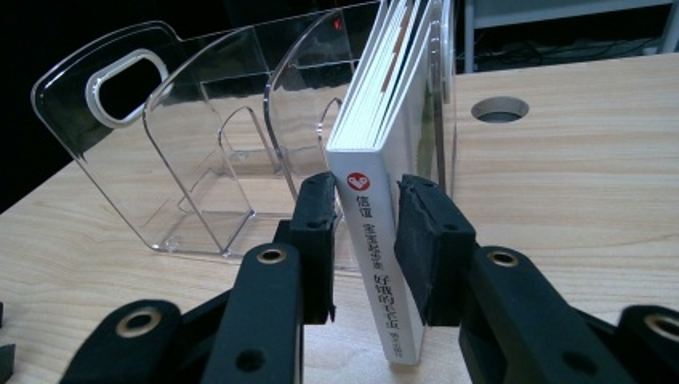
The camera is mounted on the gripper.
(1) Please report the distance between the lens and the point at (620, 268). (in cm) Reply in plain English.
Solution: The point at (620, 268) is at a depth of 18.6 centimeters.
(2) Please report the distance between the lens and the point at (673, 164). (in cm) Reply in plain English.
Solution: The point at (673, 164) is at a depth of 23.0 centimeters.
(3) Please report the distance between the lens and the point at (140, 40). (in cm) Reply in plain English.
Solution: The point at (140, 40) is at a depth of 27.4 centimeters.
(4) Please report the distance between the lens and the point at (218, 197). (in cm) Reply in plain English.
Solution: The point at (218, 197) is at a depth of 25.1 centimeters.
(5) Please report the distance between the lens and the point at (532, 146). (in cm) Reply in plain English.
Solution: The point at (532, 146) is at a depth of 27.7 centimeters.
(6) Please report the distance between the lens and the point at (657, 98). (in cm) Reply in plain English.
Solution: The point at (657, 98) is at a depth of 28.5 centimeters.
